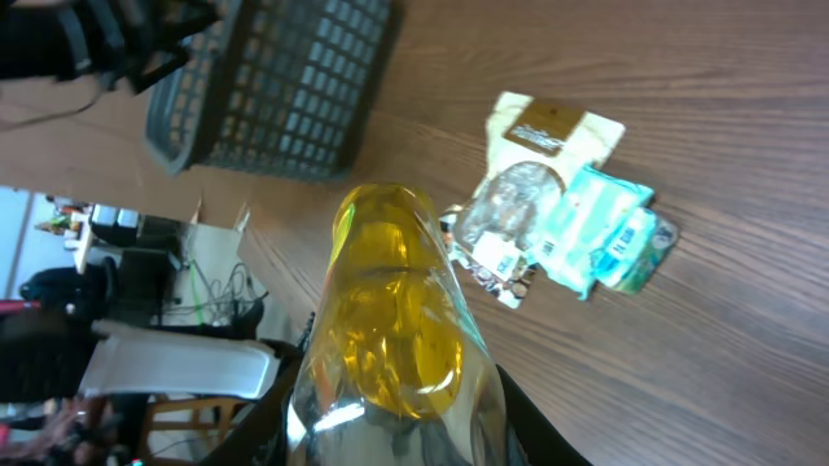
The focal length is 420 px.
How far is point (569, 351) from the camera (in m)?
0.436
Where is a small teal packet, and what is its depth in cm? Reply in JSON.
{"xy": [602, 198], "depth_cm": 40.7}
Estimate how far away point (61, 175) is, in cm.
78.4
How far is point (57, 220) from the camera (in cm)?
314.4
